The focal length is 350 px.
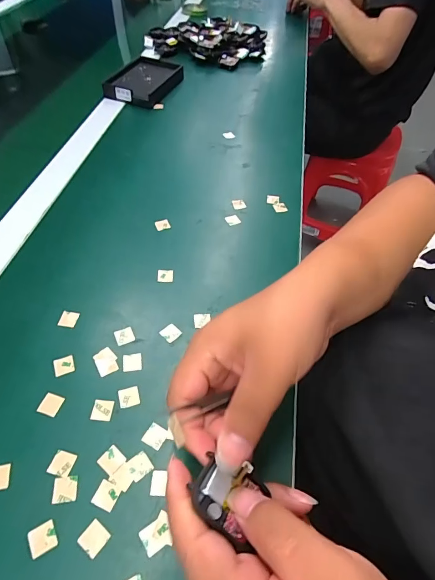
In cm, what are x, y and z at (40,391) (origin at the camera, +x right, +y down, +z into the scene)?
(-14.2, 8.1, 28.3)

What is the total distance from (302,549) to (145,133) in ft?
1.756

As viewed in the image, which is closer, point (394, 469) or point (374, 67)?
point (394, 469)

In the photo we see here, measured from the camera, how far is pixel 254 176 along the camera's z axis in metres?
0.484

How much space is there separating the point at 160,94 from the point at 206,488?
598mm

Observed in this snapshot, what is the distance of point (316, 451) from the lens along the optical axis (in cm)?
30.5

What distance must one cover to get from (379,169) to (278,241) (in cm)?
93.8

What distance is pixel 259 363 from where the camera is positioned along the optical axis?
0.213 metres

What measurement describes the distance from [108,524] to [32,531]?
0.047m

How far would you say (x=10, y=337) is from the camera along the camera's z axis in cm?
31.1

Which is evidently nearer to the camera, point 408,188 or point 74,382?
point 74,382

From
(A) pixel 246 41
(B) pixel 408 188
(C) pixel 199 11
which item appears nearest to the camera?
(B) pixel 408 188

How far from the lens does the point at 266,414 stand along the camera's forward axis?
0.650 feet

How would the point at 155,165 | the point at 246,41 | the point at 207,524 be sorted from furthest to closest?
the point at 246,41 > the point at 155,165 > the point at 207,524

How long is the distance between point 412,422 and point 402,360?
4.6cm

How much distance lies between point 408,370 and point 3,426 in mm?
300

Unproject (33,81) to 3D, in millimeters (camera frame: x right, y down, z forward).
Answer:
(-708, -801, 1356)

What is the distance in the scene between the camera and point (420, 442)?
0.221 m

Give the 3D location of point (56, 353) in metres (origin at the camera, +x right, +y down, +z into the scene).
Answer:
(-0.139, 0.055, 0.304)

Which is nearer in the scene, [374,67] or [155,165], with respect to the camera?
[155,165]

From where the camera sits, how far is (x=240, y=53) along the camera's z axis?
710mm

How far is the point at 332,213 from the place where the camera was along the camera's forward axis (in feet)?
5.107

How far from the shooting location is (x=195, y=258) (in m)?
0.384
